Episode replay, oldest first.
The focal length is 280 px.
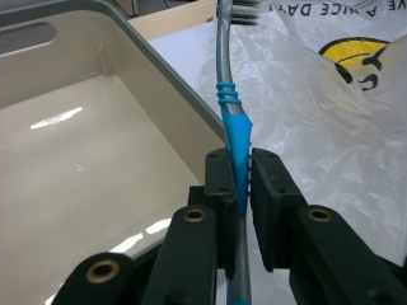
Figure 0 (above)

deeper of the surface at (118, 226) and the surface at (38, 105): the surface at (38, 105)
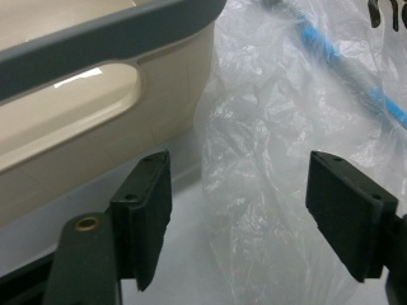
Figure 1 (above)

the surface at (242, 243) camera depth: 139 mm
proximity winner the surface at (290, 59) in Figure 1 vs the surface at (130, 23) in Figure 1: the surface at (130, 23) in Figure 1
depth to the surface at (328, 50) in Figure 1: 201 mm
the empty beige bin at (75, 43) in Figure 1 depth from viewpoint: 84 mm
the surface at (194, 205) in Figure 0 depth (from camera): 75 mm
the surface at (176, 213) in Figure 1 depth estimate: 147 mm
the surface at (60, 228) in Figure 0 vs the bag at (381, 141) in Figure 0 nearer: the surface at (60, 228) in Figure 0
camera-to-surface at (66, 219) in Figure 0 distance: 238 mm
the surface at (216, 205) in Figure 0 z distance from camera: 78 mm
